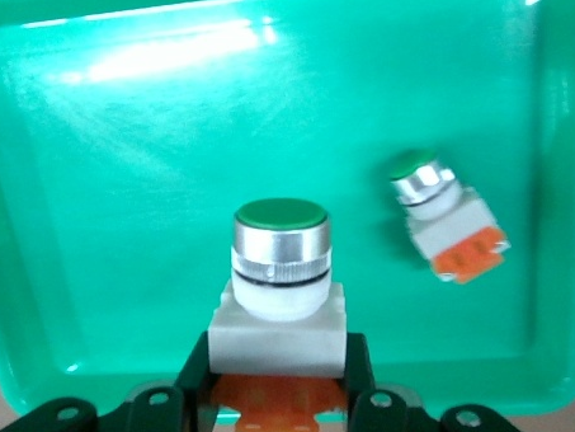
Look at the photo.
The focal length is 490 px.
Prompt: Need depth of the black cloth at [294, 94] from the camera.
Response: I don't see any black cloth in this image.

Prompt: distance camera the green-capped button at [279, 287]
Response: About 5 inches.

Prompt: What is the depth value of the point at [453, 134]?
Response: About 10 inches.

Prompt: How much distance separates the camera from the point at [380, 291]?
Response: About 11 inches.

